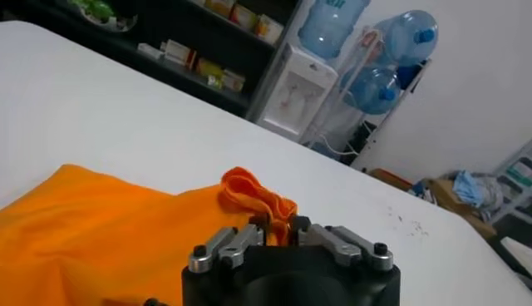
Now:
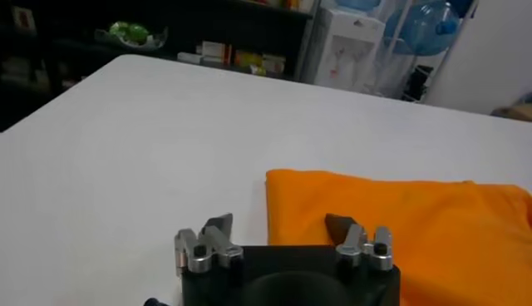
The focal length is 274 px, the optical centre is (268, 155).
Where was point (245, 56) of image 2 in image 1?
[207, 65]
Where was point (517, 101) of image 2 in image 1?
[442, 175]
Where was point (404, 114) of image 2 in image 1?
[285, 154]
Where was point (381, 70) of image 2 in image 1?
[332, 115]
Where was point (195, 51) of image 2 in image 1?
[159, 47]
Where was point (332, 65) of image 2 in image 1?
[283, 97]
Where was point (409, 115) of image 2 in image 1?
[289, 157]
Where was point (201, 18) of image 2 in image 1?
[174, 18]
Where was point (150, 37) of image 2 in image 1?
[113, 18]
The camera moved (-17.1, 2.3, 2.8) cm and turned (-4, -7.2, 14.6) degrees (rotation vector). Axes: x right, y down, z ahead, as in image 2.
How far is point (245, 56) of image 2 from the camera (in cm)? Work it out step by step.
Same point in image 1: (207, 65)
Lens distortion: small
Without the rotation = (207, 65) rotated by (4, 7.2, -14.6) degrees = (218, 60)
Parallax in x = 218 − 245 = -27 px
Pixels from centre = 218 − 268 = -50 px
Depth = (focal length × move right − pixels from centre × move ahead) / parallax = (274 × (-17.1) − (-50) × 2.8) / (-27) = (-4685.4 − (-140)) / (-27) = -4545.4 / (-27) = 168.3 cm
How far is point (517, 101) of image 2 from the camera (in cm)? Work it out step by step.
Same point in image 1: (442, 175)
Lens distortion: small
Without the rotation = (442, 175) rotated by (4, 7.2, -14.6) degrees = (492, 103)
Parallax in x = 492 − 517 = -25 px
Pixels from centre = 492 − 268 = 224 px
Depth = (focal length × move right − pixels from centre × move ahead) / parallax = (274 × (-17.1) − 224 × 2.8) / (-25) = (-4685.4 − 627.2) / (-25) = -5312.6 / (-25) = 212.5 cm
